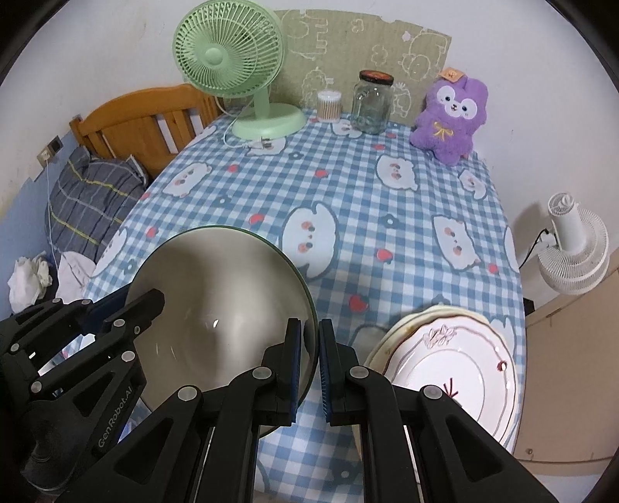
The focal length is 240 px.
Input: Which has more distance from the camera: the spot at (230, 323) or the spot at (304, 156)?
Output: The spot at (304, 156).
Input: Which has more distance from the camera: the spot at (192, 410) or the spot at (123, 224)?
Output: The spot at (123, 224).
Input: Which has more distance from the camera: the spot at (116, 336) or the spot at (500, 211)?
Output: The spot at (500, 211).
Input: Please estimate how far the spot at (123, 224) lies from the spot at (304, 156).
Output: 0.363 m.
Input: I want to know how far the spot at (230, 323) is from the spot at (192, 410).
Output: 0.103 m.
